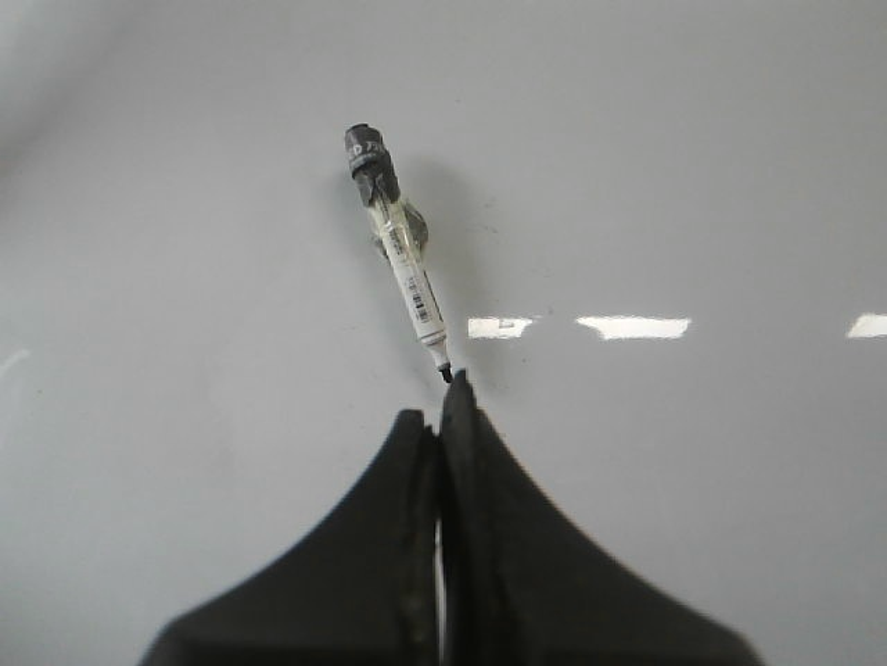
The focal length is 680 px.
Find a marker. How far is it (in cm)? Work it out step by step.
Pixel: (398, 225)
Opposite edges: (356, 124), (446, 341)
Size in the image = sqrt((446 - 356)**2 + (341 - 124)**2) = 235 px
Actual size ~ 11.8 cm
Distance = focal length * actual size / size in the image = 680 * 11.8 / 235 = 34.1 cm
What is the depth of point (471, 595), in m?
0.078
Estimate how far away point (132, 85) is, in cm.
37.6
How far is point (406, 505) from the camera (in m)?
0.085
